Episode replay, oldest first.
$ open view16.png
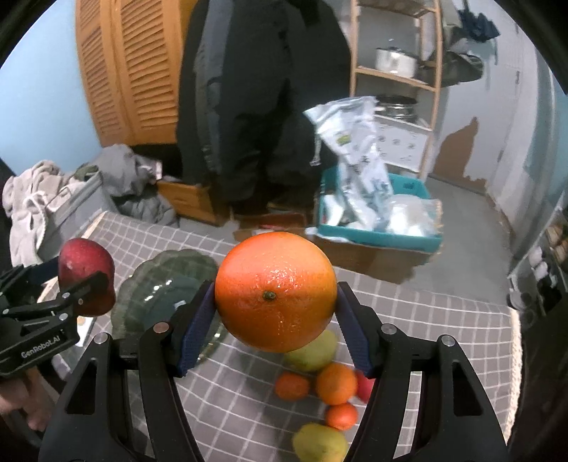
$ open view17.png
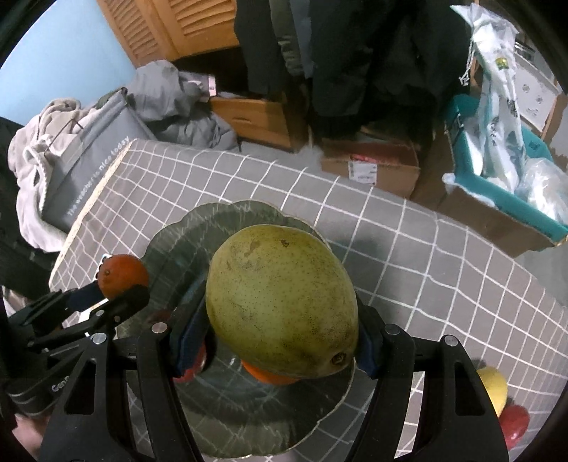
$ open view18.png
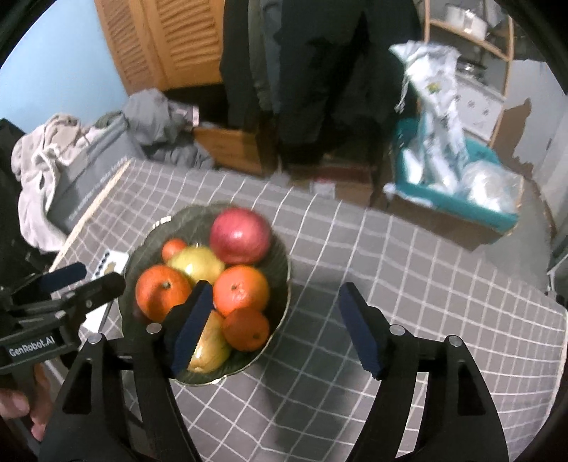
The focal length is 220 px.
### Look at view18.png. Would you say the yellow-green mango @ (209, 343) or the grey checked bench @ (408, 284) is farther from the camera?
Looks like the grey checked bench.

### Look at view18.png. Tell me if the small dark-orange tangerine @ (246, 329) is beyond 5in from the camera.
Yes.

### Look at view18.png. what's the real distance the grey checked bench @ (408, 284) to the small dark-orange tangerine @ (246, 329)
8.0in

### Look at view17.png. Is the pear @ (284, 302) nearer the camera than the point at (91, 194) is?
Yes.

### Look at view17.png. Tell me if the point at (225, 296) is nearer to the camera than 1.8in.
No.

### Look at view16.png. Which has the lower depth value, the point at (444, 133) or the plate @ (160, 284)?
Looks like the plate @ (160, 284).

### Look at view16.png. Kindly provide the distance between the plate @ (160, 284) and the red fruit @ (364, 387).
approx 15.9in

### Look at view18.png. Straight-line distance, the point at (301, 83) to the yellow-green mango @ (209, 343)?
~18.5in

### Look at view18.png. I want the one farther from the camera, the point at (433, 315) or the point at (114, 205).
The point at (114, 205) is deeper.

